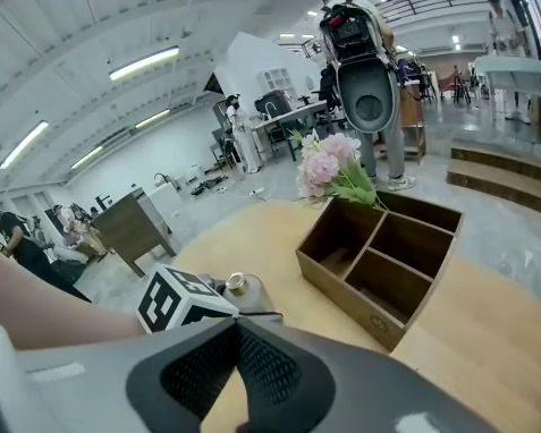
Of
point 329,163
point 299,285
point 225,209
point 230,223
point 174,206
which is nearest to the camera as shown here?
point 329,163

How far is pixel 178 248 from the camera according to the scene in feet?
5.27

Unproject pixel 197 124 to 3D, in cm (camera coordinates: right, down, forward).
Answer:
(-204.2, -280.9, 452.7)

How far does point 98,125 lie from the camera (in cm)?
268.6

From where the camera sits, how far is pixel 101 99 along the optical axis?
1.98 meters

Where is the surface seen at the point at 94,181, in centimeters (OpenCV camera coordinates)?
(-485.4, -114.6, 330.2)

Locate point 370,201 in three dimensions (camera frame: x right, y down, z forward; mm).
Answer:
(145, -24, 241)

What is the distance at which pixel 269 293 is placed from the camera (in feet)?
1.00

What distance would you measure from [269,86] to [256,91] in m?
0.49

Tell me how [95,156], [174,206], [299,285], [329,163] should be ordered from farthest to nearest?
[95,156] → [174,206] → [299,285] → [329,163]

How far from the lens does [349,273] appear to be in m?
0.21

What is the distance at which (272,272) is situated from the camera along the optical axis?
0.35m

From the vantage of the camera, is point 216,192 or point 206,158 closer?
point 216,192

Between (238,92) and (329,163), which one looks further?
(238,92)

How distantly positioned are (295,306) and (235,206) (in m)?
1.87

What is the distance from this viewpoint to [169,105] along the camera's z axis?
12.904 feet

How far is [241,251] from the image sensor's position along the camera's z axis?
45.2 centimetres

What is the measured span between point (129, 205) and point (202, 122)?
14.604 feet

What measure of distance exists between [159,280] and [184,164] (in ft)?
17.10

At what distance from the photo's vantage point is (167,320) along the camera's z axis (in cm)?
12.3

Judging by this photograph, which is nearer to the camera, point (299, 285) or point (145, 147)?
point (299, 285)

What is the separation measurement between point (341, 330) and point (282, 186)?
1947mm

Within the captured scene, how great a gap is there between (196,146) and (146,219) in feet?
13.47
